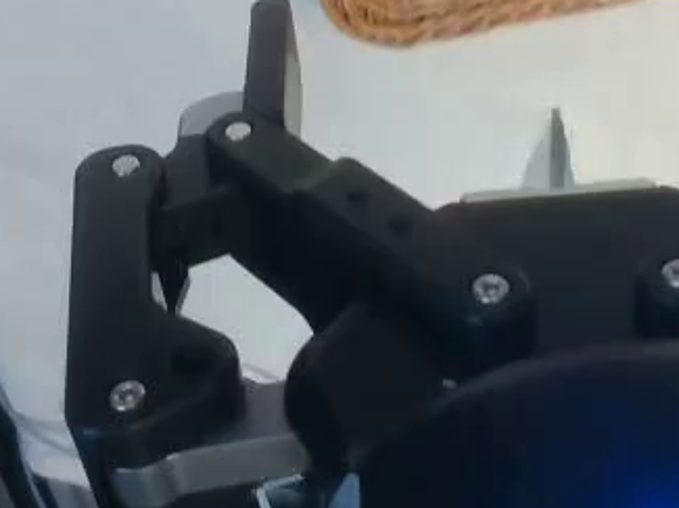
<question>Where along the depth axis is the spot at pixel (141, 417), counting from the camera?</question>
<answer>roughly 14.0 cm</answer>
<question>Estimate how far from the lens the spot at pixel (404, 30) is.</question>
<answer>roughly 57.6 cm</answer>
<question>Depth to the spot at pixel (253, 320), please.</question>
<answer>roughly 84.6 cm</answer>
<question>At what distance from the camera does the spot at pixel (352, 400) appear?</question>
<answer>roughly 13.2 cm</answer>
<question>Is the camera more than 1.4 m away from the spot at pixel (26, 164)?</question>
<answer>no</answer>
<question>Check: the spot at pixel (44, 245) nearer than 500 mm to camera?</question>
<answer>no</answer>
